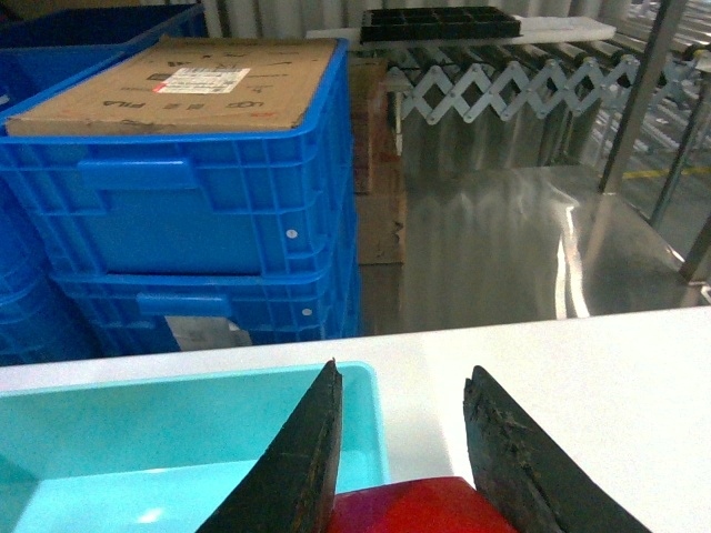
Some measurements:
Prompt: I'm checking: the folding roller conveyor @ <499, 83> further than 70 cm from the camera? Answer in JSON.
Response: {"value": true}

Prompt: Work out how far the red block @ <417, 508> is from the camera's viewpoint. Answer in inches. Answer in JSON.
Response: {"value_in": 2.9}

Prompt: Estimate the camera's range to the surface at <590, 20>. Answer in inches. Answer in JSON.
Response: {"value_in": 58.2}

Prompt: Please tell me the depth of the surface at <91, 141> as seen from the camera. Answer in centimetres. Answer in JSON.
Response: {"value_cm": 39.4}

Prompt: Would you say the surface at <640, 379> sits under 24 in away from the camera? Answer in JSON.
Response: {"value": true}

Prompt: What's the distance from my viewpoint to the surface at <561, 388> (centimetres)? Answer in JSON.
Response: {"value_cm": 41.6}

